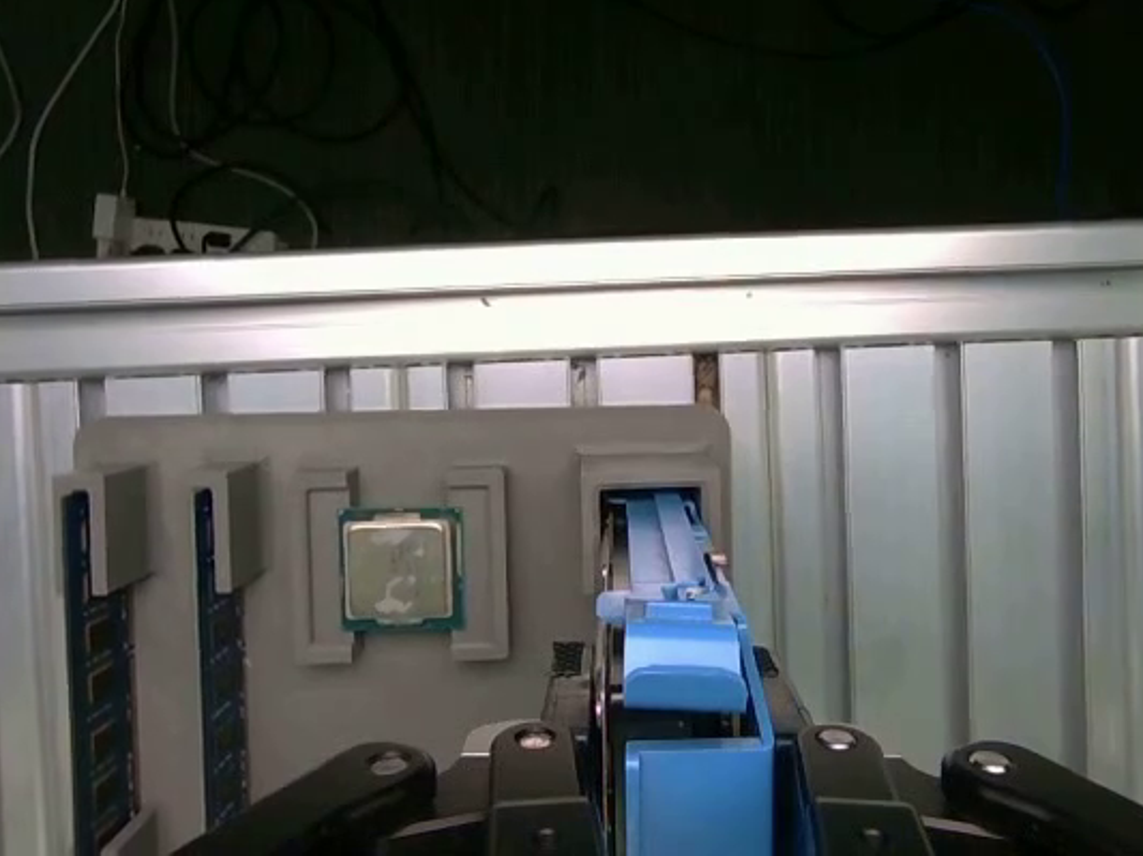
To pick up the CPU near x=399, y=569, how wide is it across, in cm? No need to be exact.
about 4cm
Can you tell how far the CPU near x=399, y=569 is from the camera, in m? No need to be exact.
about 0.25m
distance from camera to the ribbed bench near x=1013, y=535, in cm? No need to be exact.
about 28cm
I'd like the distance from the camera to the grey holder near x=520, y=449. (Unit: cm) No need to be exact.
about 27cm
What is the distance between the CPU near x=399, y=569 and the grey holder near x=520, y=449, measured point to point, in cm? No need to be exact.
about 5cm
